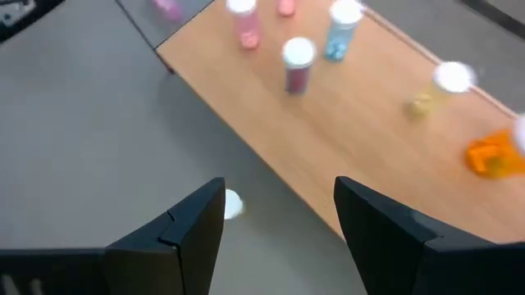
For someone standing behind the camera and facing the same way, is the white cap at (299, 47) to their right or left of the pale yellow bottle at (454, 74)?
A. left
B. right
A
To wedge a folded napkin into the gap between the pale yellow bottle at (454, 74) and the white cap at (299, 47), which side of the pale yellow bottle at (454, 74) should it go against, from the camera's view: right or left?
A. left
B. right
A
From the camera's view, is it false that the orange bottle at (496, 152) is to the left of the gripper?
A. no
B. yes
B
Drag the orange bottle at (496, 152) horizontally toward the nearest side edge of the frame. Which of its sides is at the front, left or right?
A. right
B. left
A
